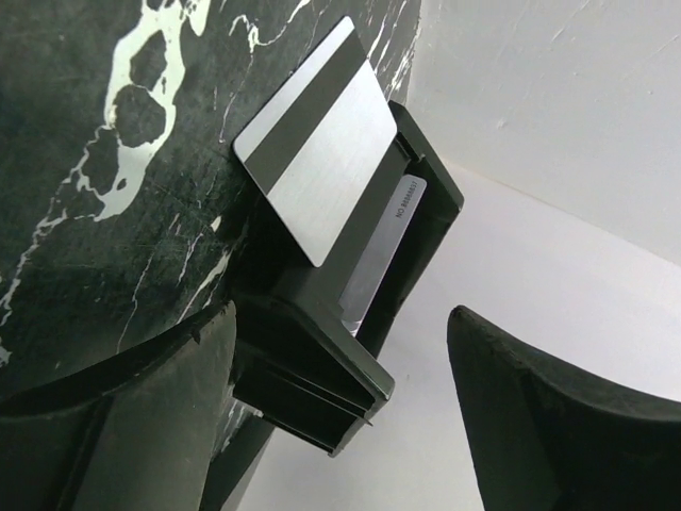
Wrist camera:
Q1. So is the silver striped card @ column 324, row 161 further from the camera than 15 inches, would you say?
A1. No

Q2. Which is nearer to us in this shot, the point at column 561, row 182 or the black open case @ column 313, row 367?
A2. black open case @ column 313, row 367

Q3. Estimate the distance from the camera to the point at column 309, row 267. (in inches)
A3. 6.3

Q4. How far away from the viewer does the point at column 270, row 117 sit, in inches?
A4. 5.7

